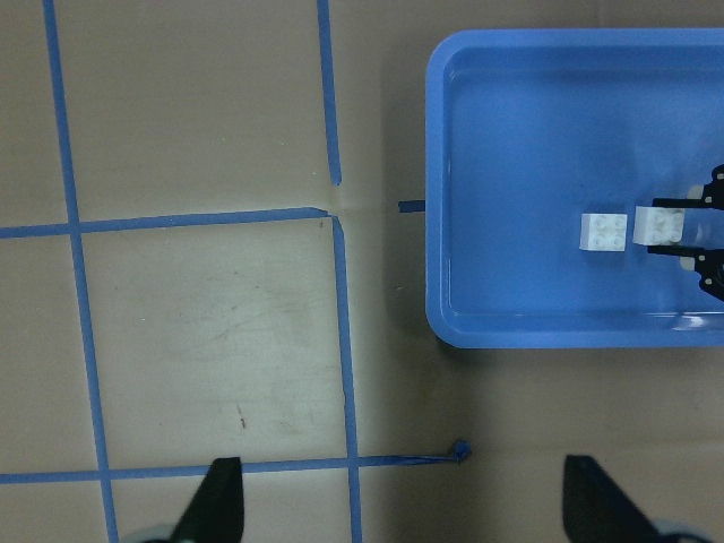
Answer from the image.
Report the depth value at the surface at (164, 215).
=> 47.6 centimeters
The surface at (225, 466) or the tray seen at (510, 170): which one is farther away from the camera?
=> The tray seen at (510, 170)
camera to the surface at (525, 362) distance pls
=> 48.7 centimeters
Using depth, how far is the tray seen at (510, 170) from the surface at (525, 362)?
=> 17.7 centimeters
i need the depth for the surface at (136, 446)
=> 50.1 centimeters
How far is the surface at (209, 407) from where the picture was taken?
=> 49.6 centimeters
